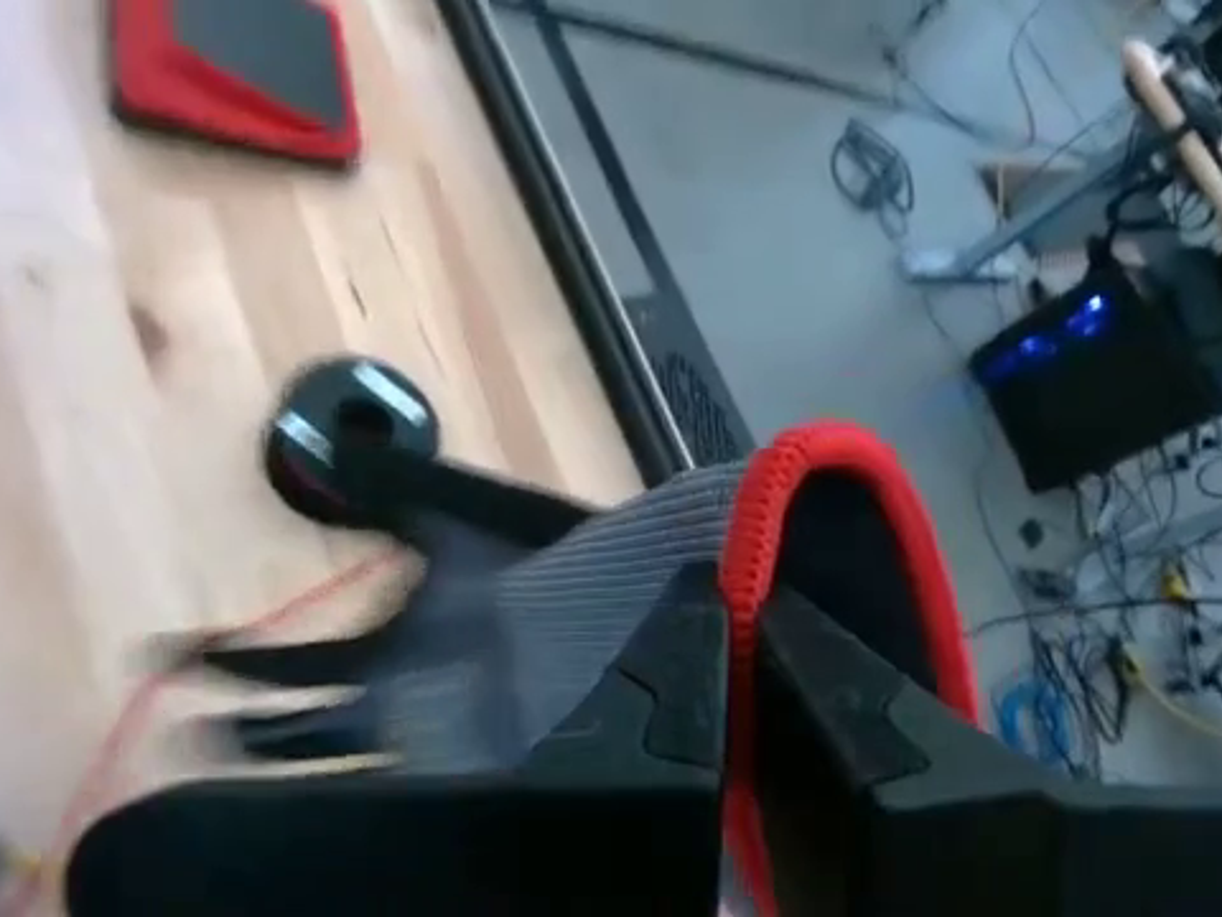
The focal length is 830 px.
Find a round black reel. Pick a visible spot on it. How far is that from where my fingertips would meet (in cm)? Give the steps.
Where the fingertips would meet: pixel (736, 603), depth ≈ 10.9 cm
Round black reel: pixel (350, 396), depth ≈ 34.7 cm
Forward = object depth - fingertip depth = 34.7 - 10.9 = 23.8 cm
Right of the fingertips ≈ -14.0 cm
Down from the fingertips ≈ -4.7 cm
Total distance = √(forward² + right² + down²) = √(23.8² + (-14.0)² + (-4.7)²) = 28.0 cm
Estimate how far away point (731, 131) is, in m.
2.25
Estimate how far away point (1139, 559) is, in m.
2.36
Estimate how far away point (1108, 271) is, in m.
2.21
